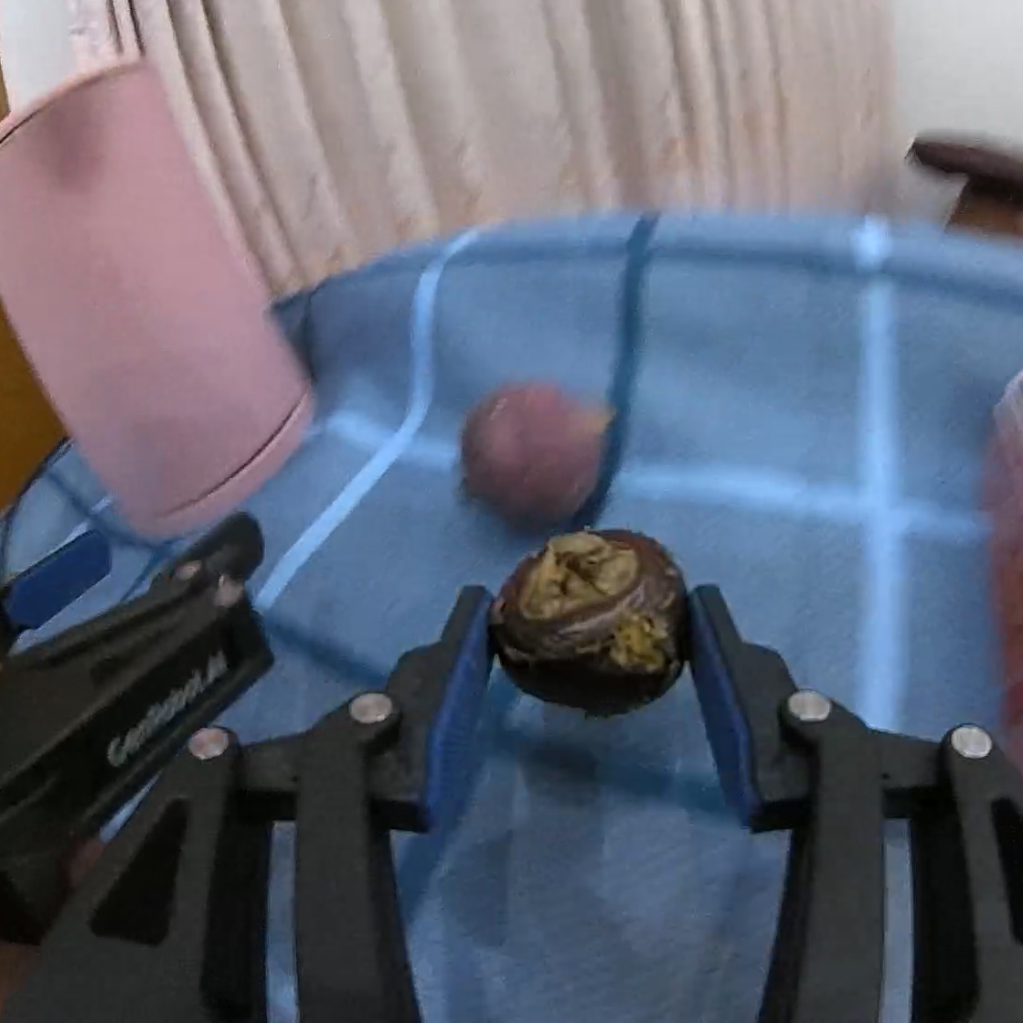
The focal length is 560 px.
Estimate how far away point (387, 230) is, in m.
0.859
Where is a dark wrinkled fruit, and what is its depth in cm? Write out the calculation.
Location: (590, 620)
Edge pixels: (491, 622), (686, 622)
Size in the image = 686 - 491 = 195 px
Physical size: about 3.8 cm
Depth = focal length * physical size / size in the image = 560 * 3.8 / 195 = 10.9 cm
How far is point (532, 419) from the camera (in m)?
0.173
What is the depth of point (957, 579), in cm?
14.6
